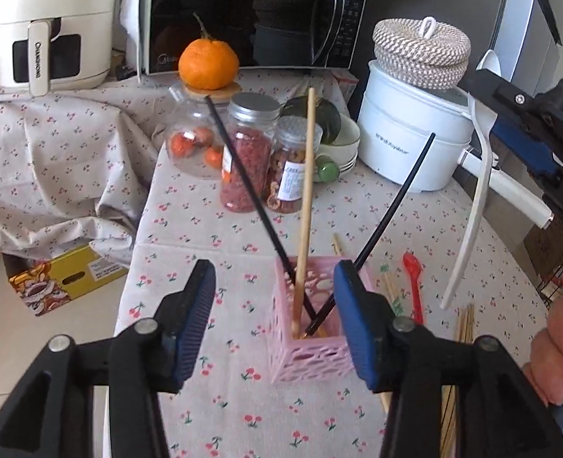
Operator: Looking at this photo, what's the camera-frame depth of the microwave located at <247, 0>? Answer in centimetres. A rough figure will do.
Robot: about 39 centimetres
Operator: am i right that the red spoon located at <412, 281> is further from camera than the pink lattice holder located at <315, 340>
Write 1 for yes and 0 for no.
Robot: 1
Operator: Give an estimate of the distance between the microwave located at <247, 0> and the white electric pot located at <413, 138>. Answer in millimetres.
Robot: about 360 millimetres
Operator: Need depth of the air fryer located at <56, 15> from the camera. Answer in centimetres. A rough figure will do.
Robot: about 27 centimetres
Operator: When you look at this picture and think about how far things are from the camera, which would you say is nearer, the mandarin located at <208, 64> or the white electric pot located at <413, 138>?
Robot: the mandarin
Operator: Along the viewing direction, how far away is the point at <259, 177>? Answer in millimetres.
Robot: about 366 millimetres
